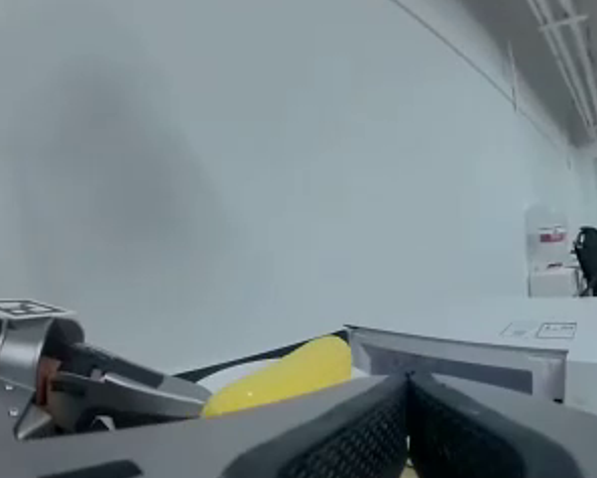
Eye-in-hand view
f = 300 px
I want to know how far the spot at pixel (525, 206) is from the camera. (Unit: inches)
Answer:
62.4 inches
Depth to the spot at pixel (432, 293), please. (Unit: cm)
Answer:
99.1 centimetres
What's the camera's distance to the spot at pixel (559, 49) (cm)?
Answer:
155.5 centimetres
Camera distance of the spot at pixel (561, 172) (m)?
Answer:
2.366 metres
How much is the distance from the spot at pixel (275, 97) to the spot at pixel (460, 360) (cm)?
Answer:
66.1 centimetres
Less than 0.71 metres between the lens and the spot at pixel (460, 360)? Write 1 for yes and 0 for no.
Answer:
1
